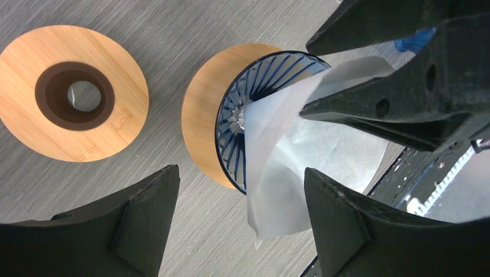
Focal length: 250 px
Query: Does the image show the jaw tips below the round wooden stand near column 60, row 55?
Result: Yes.
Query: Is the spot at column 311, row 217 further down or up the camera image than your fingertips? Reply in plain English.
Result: In the camera image, the spot at column 311, row 217 appears further down.
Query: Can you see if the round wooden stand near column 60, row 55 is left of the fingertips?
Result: Yes.
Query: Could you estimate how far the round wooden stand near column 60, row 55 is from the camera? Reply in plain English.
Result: Its depth is about 21.0 cm.
